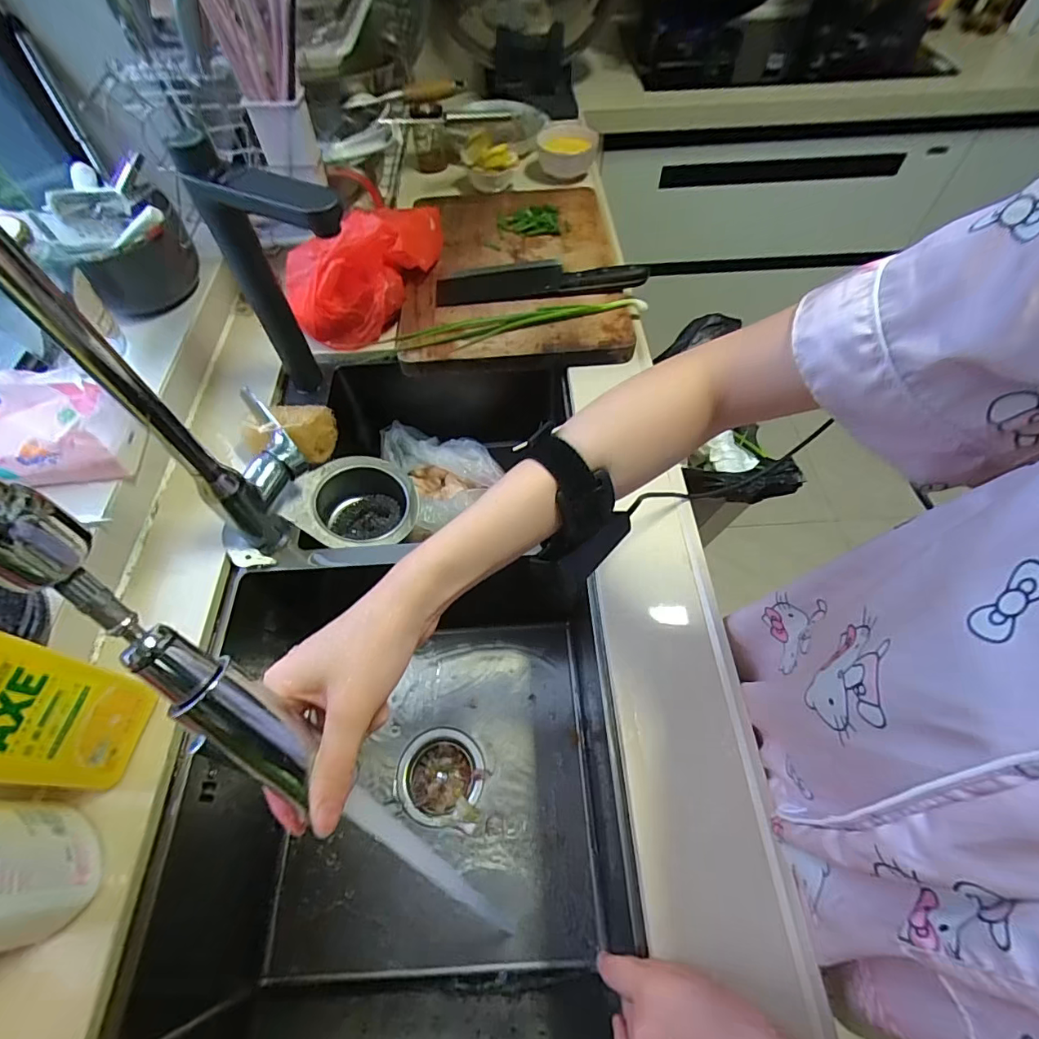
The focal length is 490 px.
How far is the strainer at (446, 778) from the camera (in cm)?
61.3
